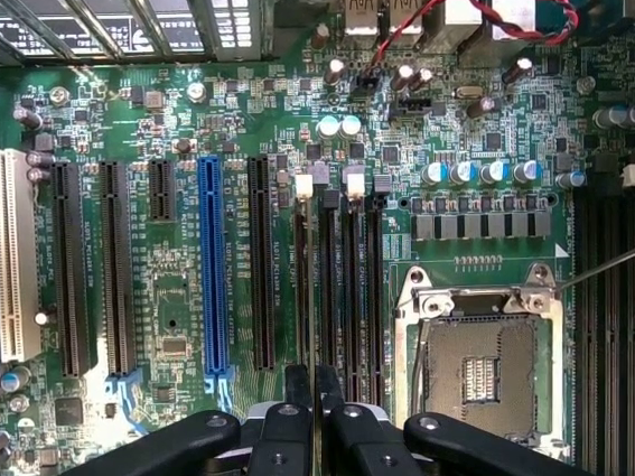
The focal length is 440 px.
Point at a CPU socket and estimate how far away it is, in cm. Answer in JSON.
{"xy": [479, 370], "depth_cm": 19.7}
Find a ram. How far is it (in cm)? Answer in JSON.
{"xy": [306, 285], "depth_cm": 19.3}
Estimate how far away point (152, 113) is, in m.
0.191
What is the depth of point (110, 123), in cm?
19.1
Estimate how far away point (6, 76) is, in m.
0.188
